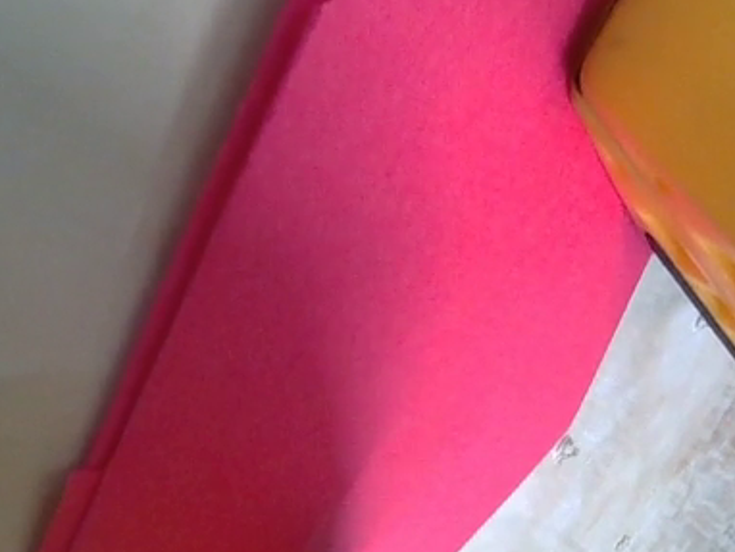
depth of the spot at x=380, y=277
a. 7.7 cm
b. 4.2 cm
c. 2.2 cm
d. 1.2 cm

a

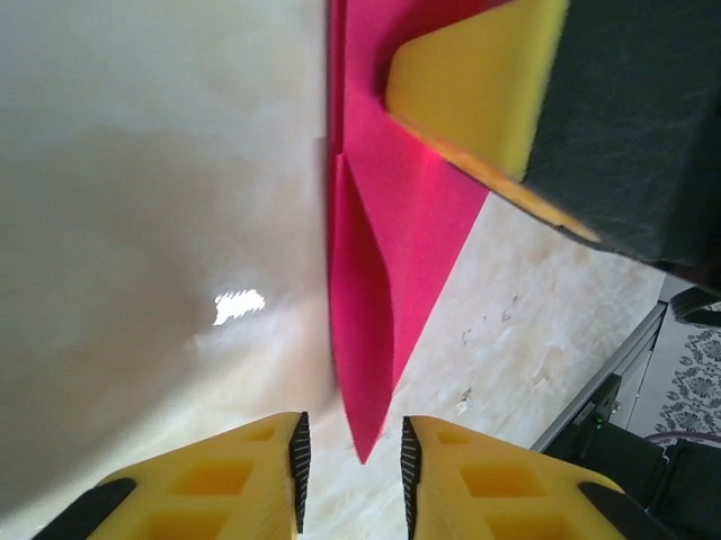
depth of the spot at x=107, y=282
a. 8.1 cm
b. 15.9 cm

a

